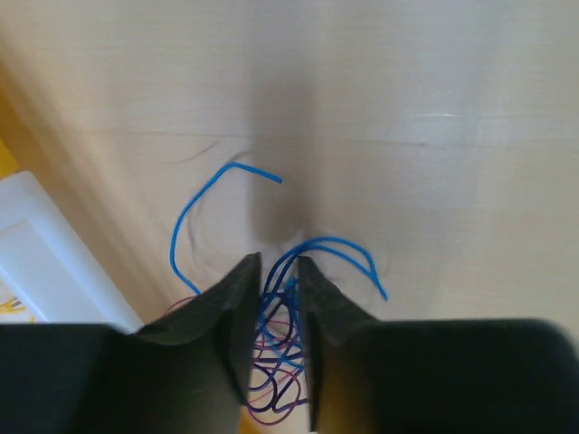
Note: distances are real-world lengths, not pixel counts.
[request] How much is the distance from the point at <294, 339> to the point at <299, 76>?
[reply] 123 mm
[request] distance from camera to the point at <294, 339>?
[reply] 179 mm
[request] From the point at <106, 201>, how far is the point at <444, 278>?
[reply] 157 mm
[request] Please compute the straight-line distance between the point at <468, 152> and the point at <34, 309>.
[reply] 175 mm
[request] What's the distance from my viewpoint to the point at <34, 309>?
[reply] 134 mm
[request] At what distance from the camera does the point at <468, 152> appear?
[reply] 132 mm
